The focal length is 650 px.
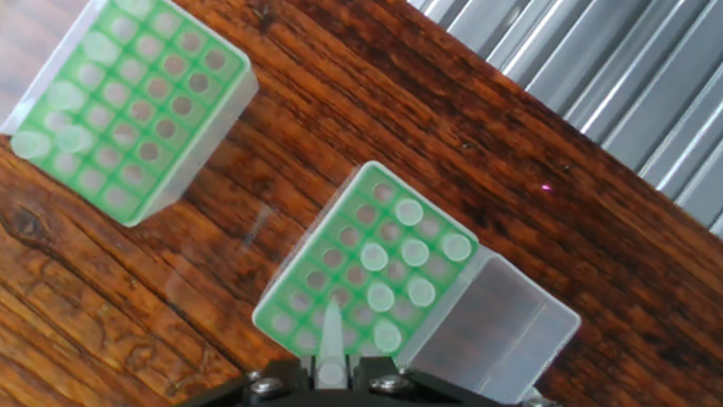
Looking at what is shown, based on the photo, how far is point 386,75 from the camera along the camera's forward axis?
520 millimetres

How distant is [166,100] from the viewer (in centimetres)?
37.8

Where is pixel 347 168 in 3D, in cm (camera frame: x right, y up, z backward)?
(-1.2, 2.9, -52.4)

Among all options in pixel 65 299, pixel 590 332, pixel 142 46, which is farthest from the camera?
pixel 590 332

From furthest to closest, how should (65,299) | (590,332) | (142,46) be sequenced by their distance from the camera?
(590,332), (65,299), (142,46)

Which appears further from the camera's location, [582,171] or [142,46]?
[582,171]

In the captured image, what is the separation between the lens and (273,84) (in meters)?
0.514

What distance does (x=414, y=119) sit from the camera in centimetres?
52.4

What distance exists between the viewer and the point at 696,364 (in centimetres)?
56.0

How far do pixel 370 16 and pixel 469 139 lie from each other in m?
0.127

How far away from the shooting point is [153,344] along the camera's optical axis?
525 millimetres

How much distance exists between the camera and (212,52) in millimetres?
378

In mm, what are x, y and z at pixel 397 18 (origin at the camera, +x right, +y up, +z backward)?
(29, 148, -517)

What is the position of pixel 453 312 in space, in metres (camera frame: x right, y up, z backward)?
(0.075, -0.088, -0.534)

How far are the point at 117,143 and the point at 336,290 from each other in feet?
0.514

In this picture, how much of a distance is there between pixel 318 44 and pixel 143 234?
0.206 meters

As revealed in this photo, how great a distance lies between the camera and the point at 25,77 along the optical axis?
1.457 ft

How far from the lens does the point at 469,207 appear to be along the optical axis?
534 millimetres

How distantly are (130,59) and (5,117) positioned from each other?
93 mm

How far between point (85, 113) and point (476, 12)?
0.310 metres

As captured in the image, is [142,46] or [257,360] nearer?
[142,46]

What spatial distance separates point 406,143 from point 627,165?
18.3 cm

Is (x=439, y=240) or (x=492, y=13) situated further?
(x=492, y=13)
